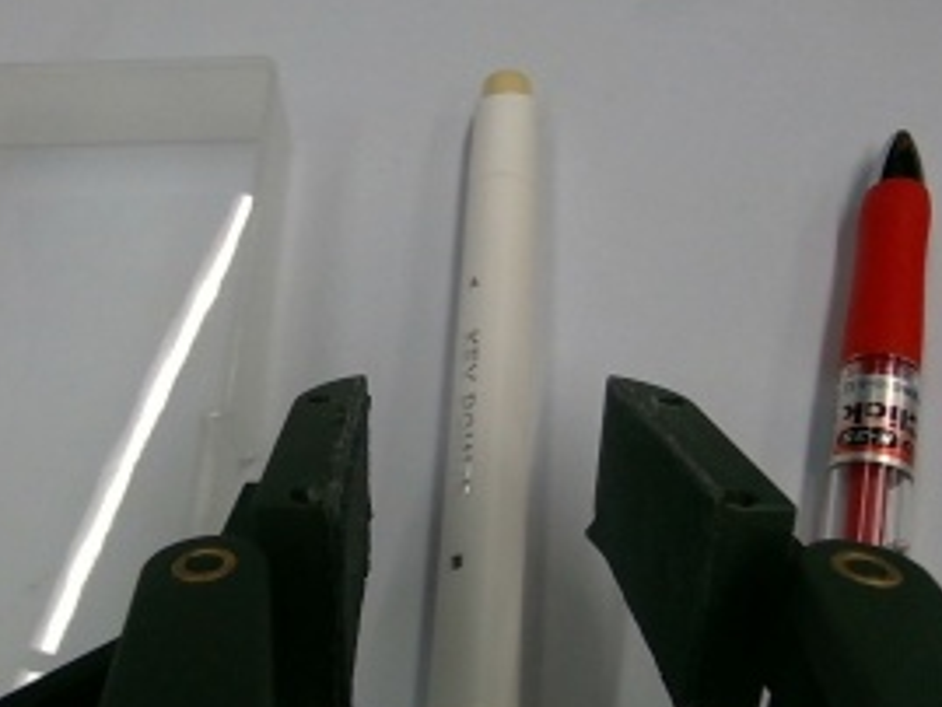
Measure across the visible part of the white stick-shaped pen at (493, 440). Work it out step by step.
True size ≈ 1.3 cm
Endpoints: (451, 438), (535, 442)
Apparent size = √((535 - 451)² + (442 - 438)²) = 84 px
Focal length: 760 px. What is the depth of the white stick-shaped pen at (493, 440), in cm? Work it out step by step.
Depth = focal length · true size / apparent size = 760 · 1.3 / 84 = 11.8 cm
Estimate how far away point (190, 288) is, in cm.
14.5
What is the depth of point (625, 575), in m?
0.090
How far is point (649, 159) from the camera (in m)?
0.154
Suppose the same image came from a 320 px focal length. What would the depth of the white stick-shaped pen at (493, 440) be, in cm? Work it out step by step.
Depth = focal length · true size / apparent size = 320 · 1.3 / 84 = 5.0 cm
